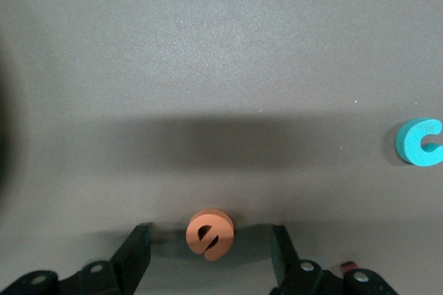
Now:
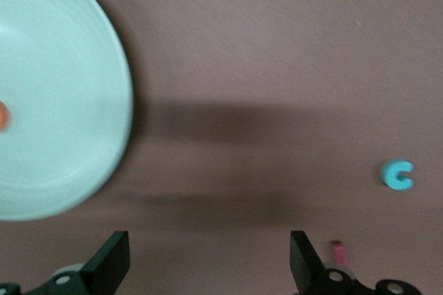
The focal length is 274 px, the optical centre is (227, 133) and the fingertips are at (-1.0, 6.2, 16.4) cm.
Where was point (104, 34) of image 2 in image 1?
out of view
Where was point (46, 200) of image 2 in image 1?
out of view
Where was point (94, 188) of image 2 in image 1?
out of view
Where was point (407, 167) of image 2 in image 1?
[434, 127]
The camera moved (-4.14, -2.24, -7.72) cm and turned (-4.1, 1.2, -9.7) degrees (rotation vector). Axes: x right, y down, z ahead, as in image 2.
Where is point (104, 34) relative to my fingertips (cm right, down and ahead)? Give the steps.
In image 1: out of view, so can't triangulate
Depth ≈ 18.7 cm
Right of the camera = (x - centre x) × depth / focal length = (104 - 227) × 18.7 / 274 = -8.4 cm
Down from the camera = (y - centre y) × depth / focal length = (34 - 133) × 18.7 / 274 = -6.8 cm
Offset = (right, down, depth) - fingertips = (-8.4, -6.8, 18.7) - (-1.0, 6.2, 16.4) = (-7.4, -13.0, 2.3) cm
If I closed now, would that point be between the fingertips? no
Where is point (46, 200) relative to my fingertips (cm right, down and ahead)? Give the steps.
In image 1: out of view, so can't triangulate
Depth ≈ 21.6 cm
Right of the camera ≈ -14.5 cm
Down from the camera ≈ 5.4 cm
Offset = (right, down, depth) - fingertips = (-14.5, 5.4, 21.6) - (-1.0, 6.2, 16.4) = (-13.5, -0.8, 5.2) cm
If I closed now, would that point be between the fingertips? no
